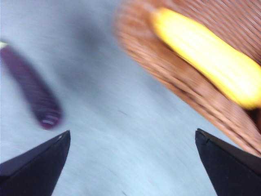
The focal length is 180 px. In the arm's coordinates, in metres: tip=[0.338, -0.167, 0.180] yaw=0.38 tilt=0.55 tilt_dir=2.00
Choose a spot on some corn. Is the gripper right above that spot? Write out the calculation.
Corn: at (208, 57)
Spot straight below the gripper: (137, 134)
Offset right in the picture: about 0.081 m
Offset up in the picture: about 0.085 m
Picture right, in the arm's axes = (cos(yaw), sin(yaw)) = (cos(0.38), sin(0.38)) = (0.929, 0.371)
Picture up, in the arm's axes = (-sin(yaw), cos(yaw)) = (-0.371, 0.929)
Move = offset right * picture right + offset up * picture up = 0.081 * (0.929, 0.371) + 0.085 * (-0.371, 0.929) = (0.044, 0.109) m
Target = tip + move = (0.338, -0.167) + (0.044, 0.109) = (0.382, -0.058) m
Length of the move = sqrt(0.044^2 + 0.109^2) = 0.118 m
Lined up (within 0.02 m)? 0.118 >= 0.02, so no
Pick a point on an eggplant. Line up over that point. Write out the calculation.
Eggplant: at (34, 94)
Spot straight below the gripper: (137, 134)
Offset right in the picture: about -0.147 m
Offset up in the picture: about 0.059 m
Picture right, in the arm's axes = (cos(yaw), sin(yaw)) = (cos(0.38), sin(0.38)) = (0.929, 0.371)
Picture up, in the arm's axes = (-sin(yaw), cos(yaw)) = (-0.371, 0.929)
Move = offset right * picture right + offset up * picture up = -0.147 * (0.929, 0.371) + 0.059 * (-0.371, 0.929) = (-0.158, 0.000) m
Target = tip + move = (0.338, -0.167) + (-0.158, 0.000) = (0.180, -0.167) m
Length of the move = sqrt((-0.158)^2 + 0.000^2) = 0.158 m
Lined up before the move (within 0.02 m)? 0.158 >= 0.02, so no
